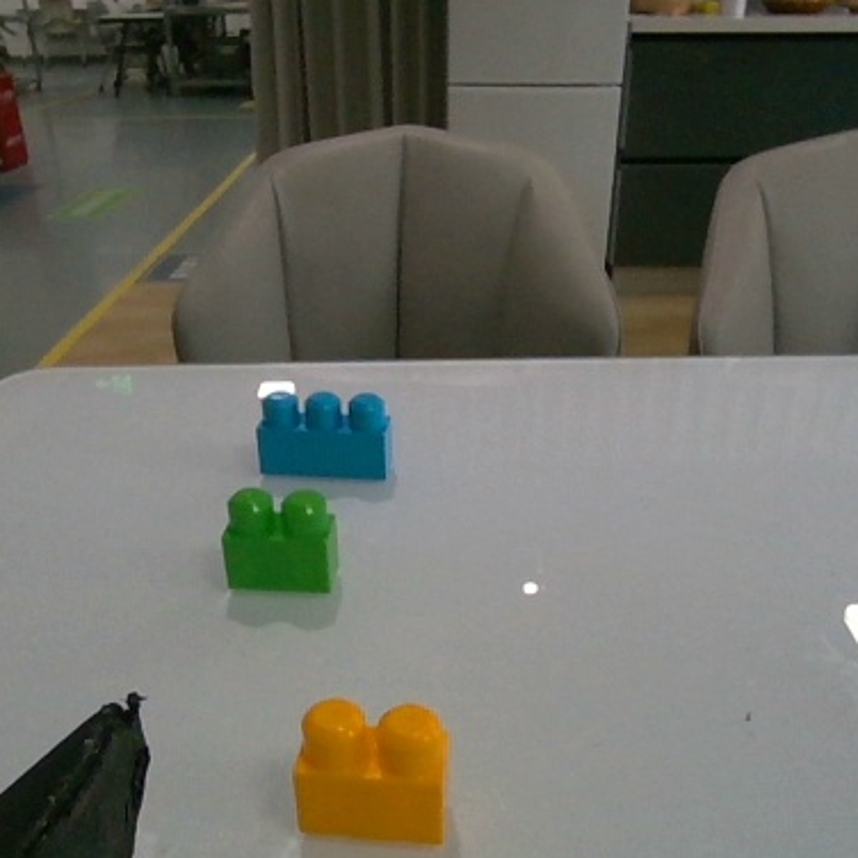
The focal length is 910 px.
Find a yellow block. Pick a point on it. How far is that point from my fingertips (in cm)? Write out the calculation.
Where the fingertips would meet: pixel (486, 689), depth ≈ 10.2 cm
Yellow block: pixel (373, 770), depth ≈ 37.7 cm
Forward = object depth − fingertip depth = 37.7 − 10.2 = 27.5 cm
Right of the fingertips ≈ -2.3 cm
Down from the fingertips ≈ 9.1 cm
Distance = √(forward² + right² + down²) = √(27.5² + (-2.3)² + 9.1²) = 29.1 cm
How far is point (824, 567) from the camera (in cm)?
57.5
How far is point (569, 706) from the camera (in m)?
0.468
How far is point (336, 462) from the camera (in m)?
0.671
